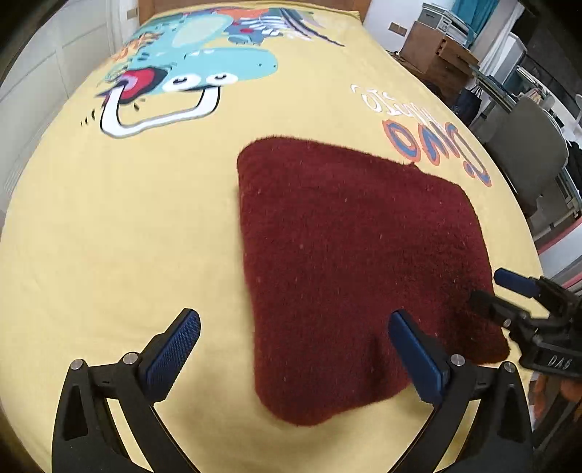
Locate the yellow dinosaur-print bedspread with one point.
(127, 237)
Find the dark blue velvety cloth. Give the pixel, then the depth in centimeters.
not visible
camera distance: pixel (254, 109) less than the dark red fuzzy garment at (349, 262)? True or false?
false
